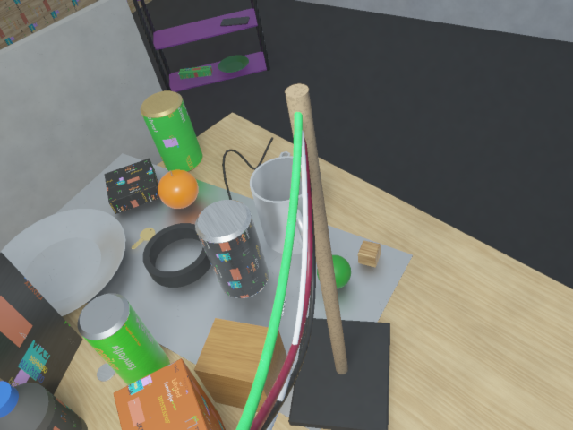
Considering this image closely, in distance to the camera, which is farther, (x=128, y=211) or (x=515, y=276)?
(x=128, y=211)

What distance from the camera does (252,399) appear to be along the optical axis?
0.656 feet

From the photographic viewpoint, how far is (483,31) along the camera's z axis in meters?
2.643

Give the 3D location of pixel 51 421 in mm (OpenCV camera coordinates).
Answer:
(-231, 203, 486)

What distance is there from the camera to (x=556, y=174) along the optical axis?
1.894 m

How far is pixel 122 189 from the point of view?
77.7cm

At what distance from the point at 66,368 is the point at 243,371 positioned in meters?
0.264

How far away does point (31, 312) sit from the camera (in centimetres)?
54.6

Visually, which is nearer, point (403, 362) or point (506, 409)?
point (506, 409)

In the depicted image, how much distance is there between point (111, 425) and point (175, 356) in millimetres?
100

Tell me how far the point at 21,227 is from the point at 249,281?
0.670 m

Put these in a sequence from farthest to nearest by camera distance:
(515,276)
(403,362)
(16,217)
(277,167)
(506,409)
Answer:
(16,217)
(277,167)
(515,276)
(403,362)
(506,409)

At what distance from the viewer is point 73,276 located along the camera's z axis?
70.1 centimetres

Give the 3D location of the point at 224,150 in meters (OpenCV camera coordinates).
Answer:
(-0.107, -0.111, 0.850)

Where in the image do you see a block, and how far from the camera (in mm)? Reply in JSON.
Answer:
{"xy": [369, 253], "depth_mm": 624}

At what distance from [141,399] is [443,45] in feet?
8.575

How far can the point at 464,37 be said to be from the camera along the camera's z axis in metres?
2.636

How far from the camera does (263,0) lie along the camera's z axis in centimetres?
331.6
